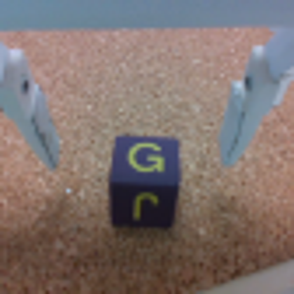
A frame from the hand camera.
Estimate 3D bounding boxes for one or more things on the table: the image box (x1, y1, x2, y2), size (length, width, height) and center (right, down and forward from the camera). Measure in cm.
- dark purple cube: [108, 136, 182, 228]; [3.5, 3.3, 3.5]; [-0.1, 1.9, 19.7] cm

